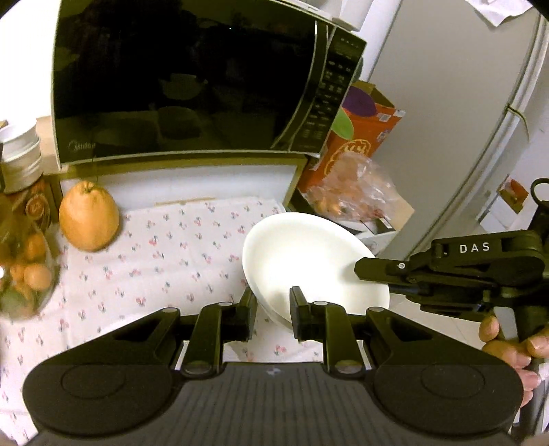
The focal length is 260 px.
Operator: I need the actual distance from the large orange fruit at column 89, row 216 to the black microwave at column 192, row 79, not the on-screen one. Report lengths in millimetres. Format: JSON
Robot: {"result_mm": 213}
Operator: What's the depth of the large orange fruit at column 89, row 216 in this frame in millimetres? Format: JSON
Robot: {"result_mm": 263}
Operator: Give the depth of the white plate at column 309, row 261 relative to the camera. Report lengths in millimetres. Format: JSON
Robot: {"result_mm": 205}
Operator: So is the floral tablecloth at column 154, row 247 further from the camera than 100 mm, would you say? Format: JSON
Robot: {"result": true}
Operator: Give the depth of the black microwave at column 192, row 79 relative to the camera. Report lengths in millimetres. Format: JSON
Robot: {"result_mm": 256}
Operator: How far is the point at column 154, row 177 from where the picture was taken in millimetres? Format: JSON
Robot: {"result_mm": 382}
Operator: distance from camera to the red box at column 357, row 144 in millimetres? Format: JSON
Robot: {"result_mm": 646}
